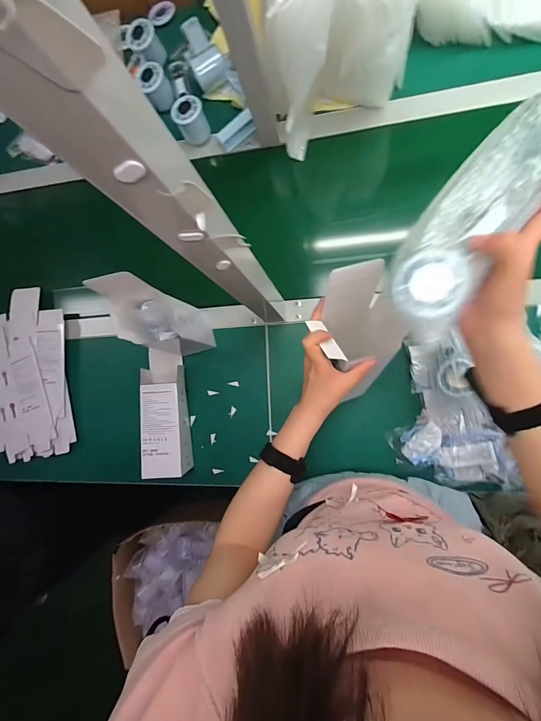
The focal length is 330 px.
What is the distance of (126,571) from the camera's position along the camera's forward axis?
40.94 inches

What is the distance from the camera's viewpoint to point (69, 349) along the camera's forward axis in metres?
0.695

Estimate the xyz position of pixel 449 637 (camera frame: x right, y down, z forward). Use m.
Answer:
(0.098, 0.152, 0.183)

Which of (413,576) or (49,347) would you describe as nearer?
(413,576)

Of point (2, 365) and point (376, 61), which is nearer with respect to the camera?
point (376, 61)

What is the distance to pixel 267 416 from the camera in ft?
2.028

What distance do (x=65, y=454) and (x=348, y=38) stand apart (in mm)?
849

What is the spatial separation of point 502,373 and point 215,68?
693 millimetres

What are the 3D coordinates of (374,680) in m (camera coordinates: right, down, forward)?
(0.052, 0.160, 0.167)

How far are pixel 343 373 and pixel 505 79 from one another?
2.159ft

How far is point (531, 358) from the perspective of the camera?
300 mm

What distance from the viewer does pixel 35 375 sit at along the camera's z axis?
0.684 m

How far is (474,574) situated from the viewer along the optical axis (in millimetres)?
223

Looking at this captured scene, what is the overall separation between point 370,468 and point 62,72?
587 mm

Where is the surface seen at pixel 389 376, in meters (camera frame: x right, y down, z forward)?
(0.205, 0.028, 0.577)

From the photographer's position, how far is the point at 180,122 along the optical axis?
1.993ft

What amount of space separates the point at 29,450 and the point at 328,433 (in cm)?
61.6

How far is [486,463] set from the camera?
20.17 inches

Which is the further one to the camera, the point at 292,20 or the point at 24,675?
the point at 24,675

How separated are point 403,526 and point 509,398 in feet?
0.525

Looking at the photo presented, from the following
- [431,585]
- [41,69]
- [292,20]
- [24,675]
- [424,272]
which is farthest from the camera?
[24,675]

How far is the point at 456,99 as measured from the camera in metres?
0.621

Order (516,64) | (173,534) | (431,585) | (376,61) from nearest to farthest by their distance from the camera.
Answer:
(431,585)
(376,61)
(516,64)
(173,534)
